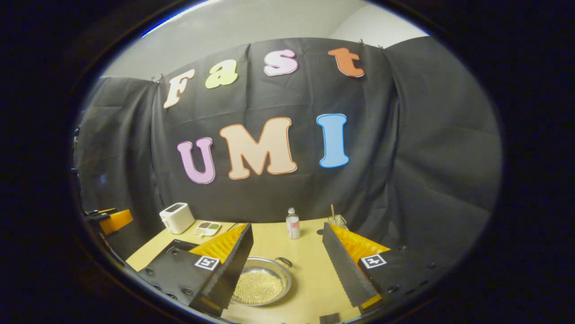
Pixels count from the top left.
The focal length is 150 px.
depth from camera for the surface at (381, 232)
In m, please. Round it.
Roughly 0.75 m.
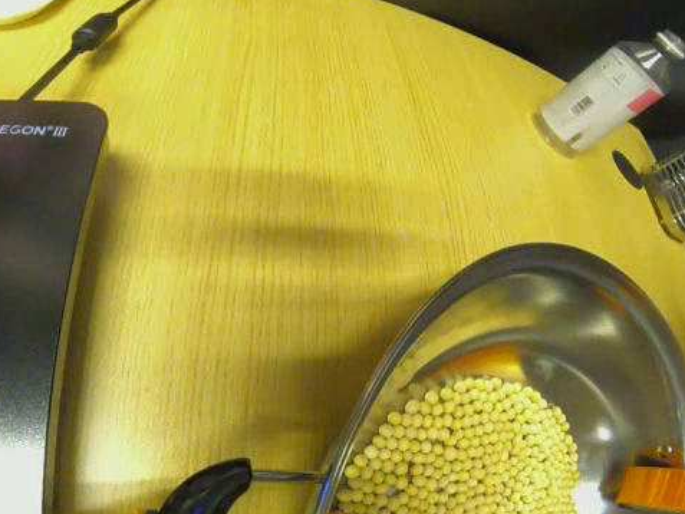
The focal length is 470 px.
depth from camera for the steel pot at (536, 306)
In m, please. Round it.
Roughly 0.20 m.
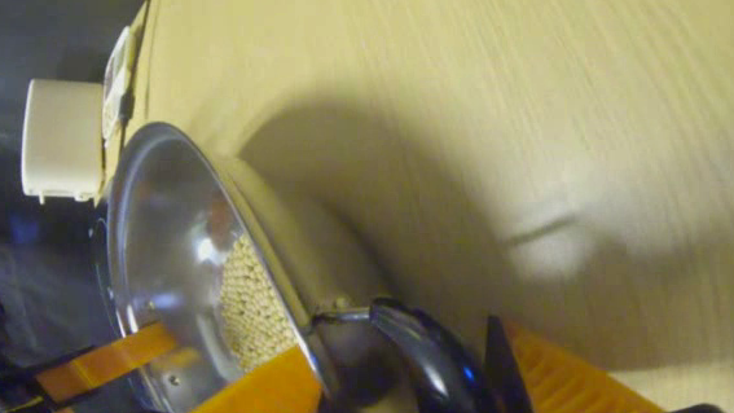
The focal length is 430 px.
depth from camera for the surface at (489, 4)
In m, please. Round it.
Roughly 0.14 m.
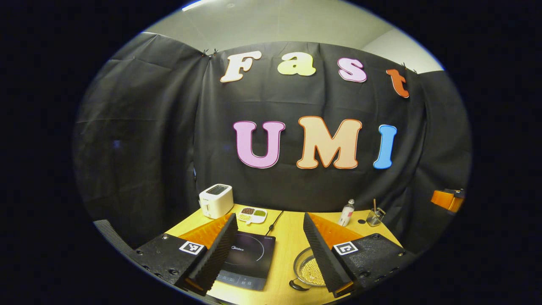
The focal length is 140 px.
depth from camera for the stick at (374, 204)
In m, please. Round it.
Roughly 0.55 m.
